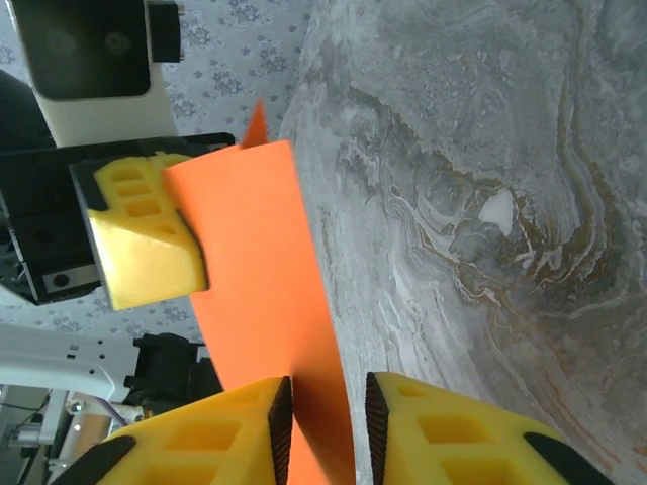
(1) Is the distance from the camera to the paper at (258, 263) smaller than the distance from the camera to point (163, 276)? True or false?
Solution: True
